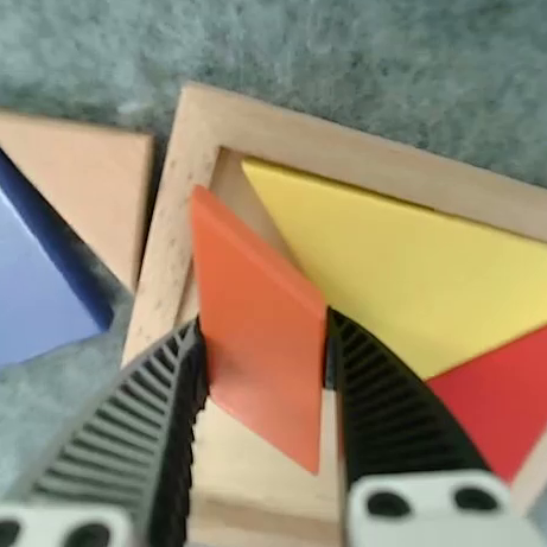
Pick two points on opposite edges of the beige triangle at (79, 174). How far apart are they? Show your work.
True span ≈ 2.2 cm
Edge pixels: (50, 202), (127, 131)
Span in the image = √((127 − 50)² + (202 − 131)²) = 105 px
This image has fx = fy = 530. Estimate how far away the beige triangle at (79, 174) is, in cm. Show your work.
Depth = focal length × true span ÷ span in the image = 530 × 2.2 ÷ 105 = 11.1 cm
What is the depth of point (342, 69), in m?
0.10
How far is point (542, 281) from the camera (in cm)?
12.0
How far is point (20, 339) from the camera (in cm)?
11.9
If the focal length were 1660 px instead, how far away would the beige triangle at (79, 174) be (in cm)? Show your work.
Depth = focal length × true span ÷ span in the image = 1660 × 2.2 ÷ 105 = 34.8 cm
